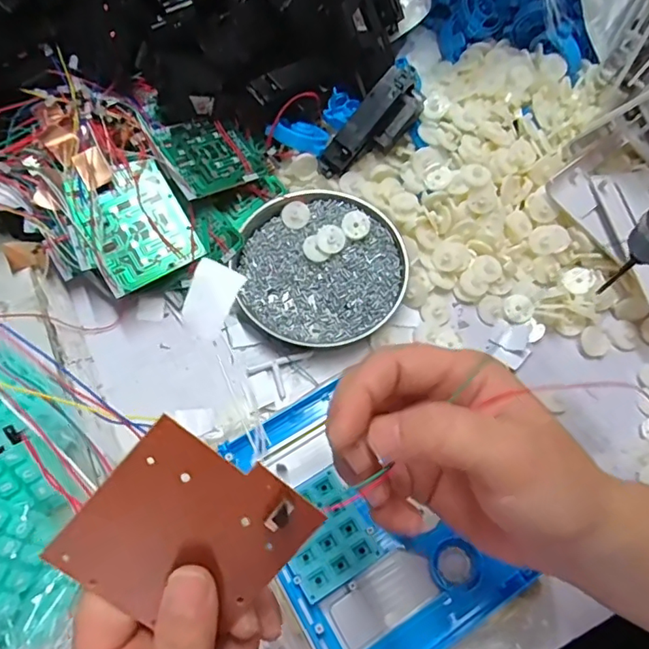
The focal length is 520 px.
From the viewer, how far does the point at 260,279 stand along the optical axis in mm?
417

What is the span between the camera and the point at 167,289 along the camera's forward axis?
0.403 m

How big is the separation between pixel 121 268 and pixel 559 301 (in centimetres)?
33.6

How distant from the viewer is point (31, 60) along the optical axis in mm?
415

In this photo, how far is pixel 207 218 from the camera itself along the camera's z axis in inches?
15.89

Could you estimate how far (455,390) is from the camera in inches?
8.33

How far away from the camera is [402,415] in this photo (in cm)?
19.4

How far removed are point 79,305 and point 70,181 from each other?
0.311 feet

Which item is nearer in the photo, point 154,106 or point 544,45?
point 154,106

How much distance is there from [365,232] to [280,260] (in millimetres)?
73

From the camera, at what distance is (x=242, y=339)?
0.402 metres

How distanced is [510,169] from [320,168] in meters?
0.157

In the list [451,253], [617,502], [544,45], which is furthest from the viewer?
[544,45]

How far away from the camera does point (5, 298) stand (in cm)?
40.3

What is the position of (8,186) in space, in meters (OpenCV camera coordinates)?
(-0.235, -0.103, 0.388)

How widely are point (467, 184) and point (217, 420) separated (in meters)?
0.271

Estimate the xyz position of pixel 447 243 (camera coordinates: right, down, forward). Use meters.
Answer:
(0.099, -0.066, 0.420)

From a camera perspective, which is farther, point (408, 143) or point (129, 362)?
point (408, 143)

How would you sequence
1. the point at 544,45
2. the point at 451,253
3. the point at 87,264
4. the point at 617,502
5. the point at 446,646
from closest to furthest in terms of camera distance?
the point at 617,502, the point at 446,646, the point at 87,264, the point at 451,253, the point at 544,45

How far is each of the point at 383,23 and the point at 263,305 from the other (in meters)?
0.273

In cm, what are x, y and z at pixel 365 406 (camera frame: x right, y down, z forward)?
(1.6, 3.2, 20.0)

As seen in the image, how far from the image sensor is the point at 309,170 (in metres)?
0.449
